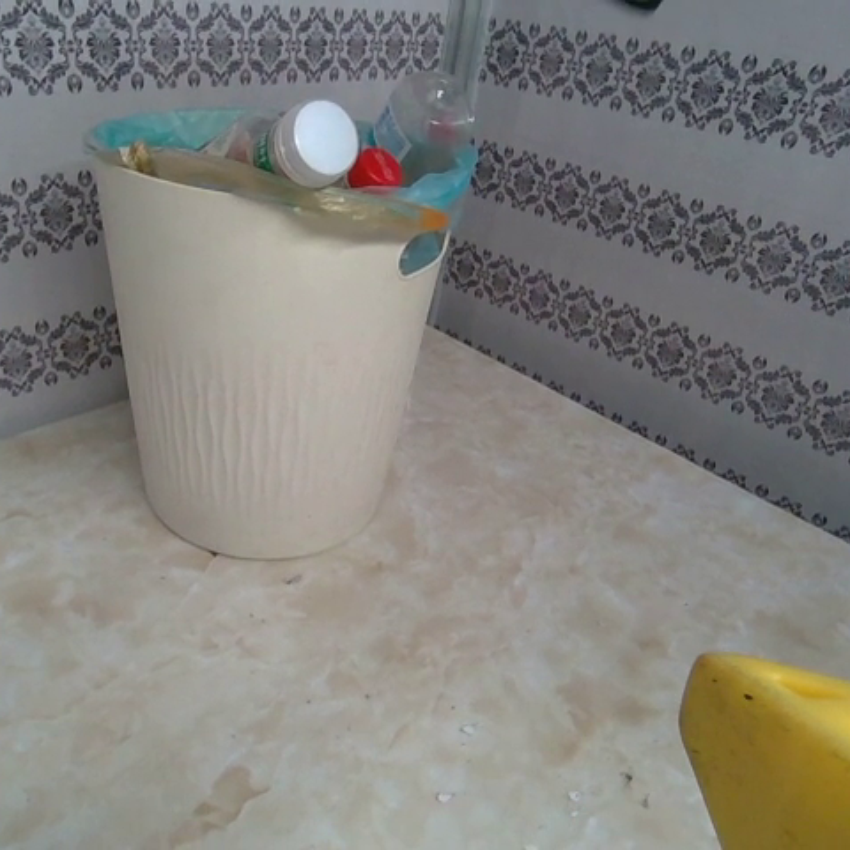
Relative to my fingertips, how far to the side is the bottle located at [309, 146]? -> left: 13 mm
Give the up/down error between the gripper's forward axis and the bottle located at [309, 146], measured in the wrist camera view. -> up: 48 mm
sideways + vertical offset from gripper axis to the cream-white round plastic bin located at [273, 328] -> left: 38 mm and down: 60 mm
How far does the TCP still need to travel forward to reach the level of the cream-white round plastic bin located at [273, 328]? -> 344 mm
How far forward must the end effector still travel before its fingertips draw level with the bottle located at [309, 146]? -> 301 mm
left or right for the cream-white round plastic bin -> left
